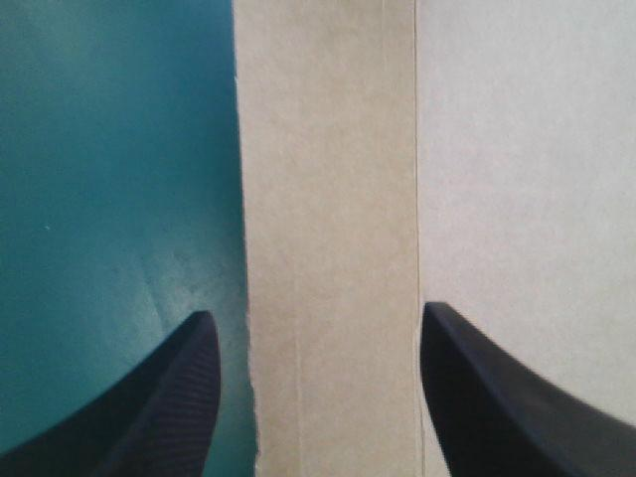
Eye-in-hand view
Along the camera's viewing axis, the spot at [102, 59] is 258 mm out.
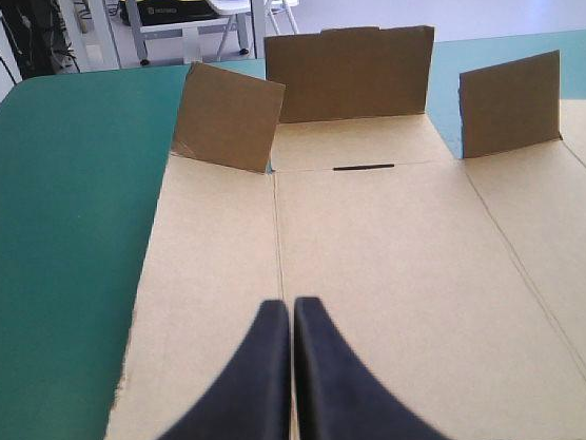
Along the camera's viewing axis, the spot at [88, 366] is 341 mm out.
